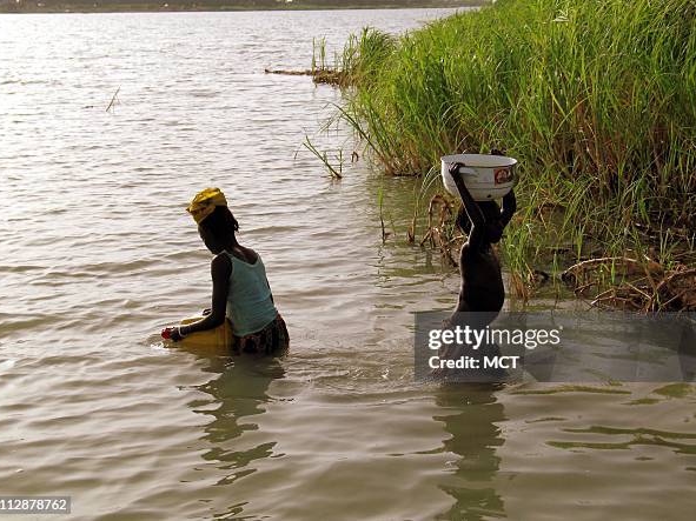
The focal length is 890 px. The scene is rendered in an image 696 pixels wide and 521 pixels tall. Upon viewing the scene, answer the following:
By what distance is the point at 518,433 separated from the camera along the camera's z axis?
3.83 meters

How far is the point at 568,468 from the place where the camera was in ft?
11.4

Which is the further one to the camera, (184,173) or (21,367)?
(184,173)

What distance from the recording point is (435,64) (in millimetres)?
7741

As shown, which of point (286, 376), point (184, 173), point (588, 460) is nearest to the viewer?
point (588, 460)

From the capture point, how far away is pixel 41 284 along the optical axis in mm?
6371

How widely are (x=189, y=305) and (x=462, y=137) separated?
309cm

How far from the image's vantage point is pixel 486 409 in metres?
4.08

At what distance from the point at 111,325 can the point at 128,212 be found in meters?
3.16

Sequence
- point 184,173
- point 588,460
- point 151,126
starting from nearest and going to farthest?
point 588,460, point 184,173, point 151,126

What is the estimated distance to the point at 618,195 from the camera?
18.4 feet

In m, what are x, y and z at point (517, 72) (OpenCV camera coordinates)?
(1.27, -1.41, 6.71)

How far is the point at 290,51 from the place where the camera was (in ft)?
100

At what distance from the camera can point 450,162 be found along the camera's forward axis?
4171 mm

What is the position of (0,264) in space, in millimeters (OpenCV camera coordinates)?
(-2660, 27, 6857)

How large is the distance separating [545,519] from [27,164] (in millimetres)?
9392

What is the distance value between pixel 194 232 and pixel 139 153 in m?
4.42

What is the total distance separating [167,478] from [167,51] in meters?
29.8

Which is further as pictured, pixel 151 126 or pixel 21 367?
pixel 151 126

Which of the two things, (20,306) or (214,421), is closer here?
(214,421)

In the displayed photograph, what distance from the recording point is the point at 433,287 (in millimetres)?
5866

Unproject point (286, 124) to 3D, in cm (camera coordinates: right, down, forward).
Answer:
(-96, -214, 1402)

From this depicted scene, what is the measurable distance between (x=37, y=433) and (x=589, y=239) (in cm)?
379
